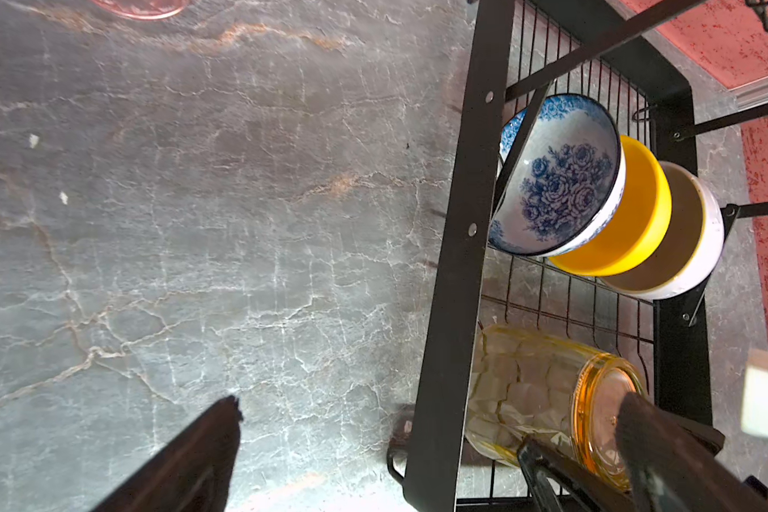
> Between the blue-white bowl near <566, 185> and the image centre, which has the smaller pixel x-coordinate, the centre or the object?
The centre.
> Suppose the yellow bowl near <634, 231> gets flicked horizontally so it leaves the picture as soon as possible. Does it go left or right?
Right.
